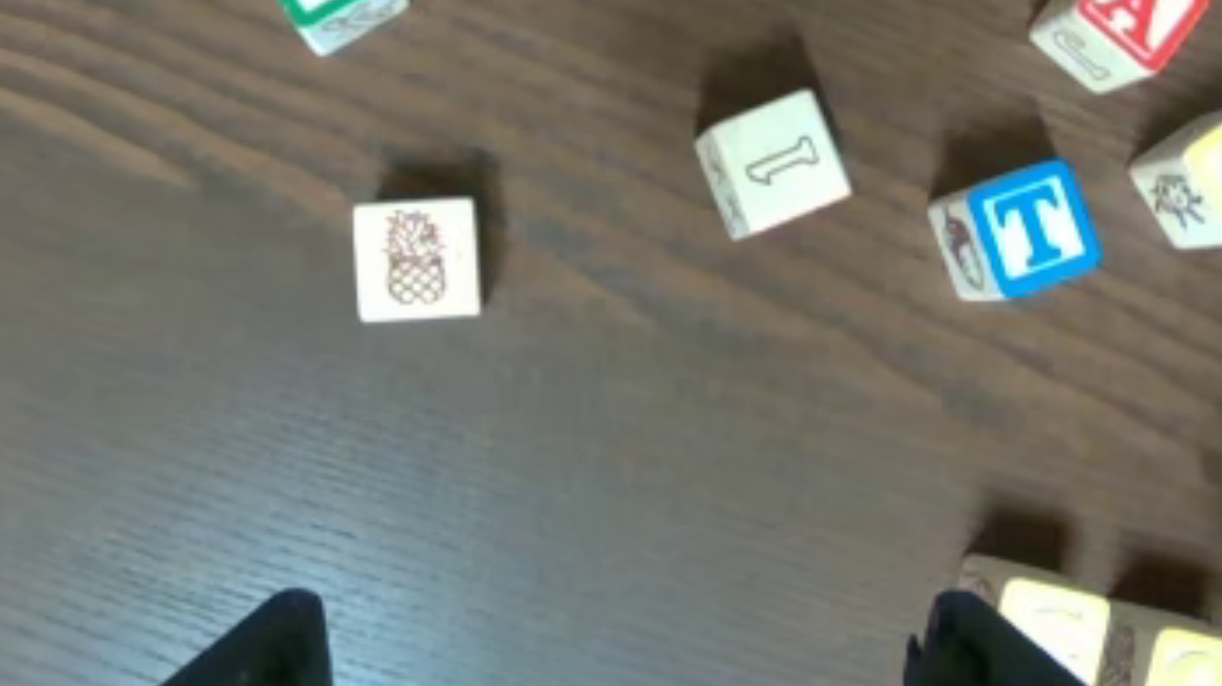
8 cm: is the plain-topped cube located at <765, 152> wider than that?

no

